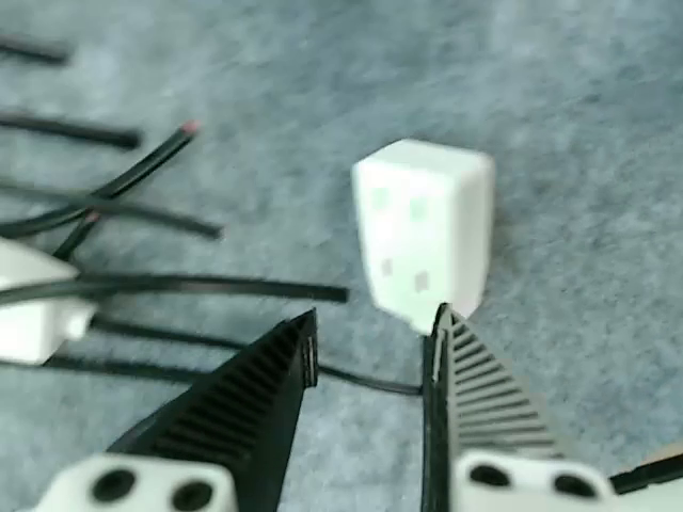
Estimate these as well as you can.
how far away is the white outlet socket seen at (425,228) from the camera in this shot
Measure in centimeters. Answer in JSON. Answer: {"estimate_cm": 12.2}
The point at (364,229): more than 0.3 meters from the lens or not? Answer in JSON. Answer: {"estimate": false}
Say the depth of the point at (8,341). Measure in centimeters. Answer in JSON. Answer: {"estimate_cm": 13.7}
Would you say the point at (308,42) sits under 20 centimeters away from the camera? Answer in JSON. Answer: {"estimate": true}
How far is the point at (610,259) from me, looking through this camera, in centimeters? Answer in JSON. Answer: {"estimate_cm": 15.3}
